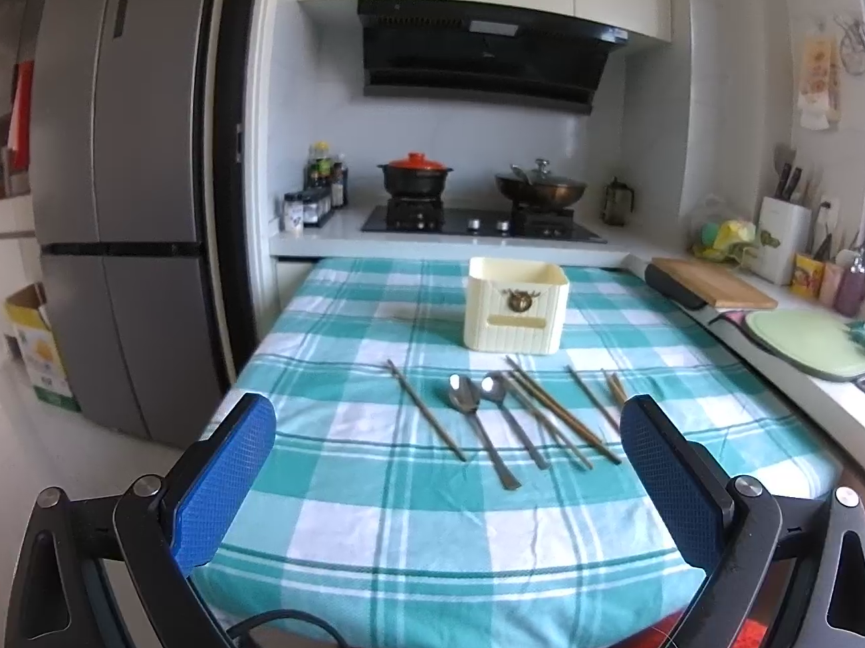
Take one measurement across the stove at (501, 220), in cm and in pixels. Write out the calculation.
True size ≈ 71.4 cm
Edges: (371, 214), (578, 224)
Size in the image = √((578 − 371)² + (224 − 214)²) = 207 px
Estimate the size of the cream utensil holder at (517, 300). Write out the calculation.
True size ≈ 16.0 cm
Edges: (466, 303), (565, 310)
Size in the image = √((565 − 466)² + (310 − 303)²) = 99 px
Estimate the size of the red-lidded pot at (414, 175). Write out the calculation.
True size ≈ 20.3 cm
Edges: (384, 173), (446, 176)
Size in the image = √((446 − 384)² + (176 − 173)²) = 62 px
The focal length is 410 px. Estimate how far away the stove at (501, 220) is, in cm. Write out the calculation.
Depth = focal length × true size ÷ size in the image = 410 × 71.4 ÷ 207 = 141.4 cm
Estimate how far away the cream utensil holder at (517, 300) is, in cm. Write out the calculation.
Depth = focal length × true size ÷ size in the image = 410 × 16.0 ÷ 99 = 66.3 cm
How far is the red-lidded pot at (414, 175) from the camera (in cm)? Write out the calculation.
Depth = focal length × true size ÷ size in the image = 410 × 20.3 ÷ 62 = 134.2 cm
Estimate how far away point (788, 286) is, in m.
0.926
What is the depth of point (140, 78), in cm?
81.5
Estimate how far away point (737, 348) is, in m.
0.641
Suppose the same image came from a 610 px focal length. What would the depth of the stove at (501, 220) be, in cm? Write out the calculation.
Depth = focal length × true size ÷ size in the image = 610 × 71.4 ÷ 207 = 210.4 cm
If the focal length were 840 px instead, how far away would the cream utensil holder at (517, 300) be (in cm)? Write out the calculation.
Depth = focal length × true size ÷ size in the image = 840 × 16.0 ÷ 99 = 135.8 cm
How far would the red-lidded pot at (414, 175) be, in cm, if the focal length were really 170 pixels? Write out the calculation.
Depth = focal length × true size ÷ size in the image = 170 × 20.3 ÷ 62 = 55.7 cm
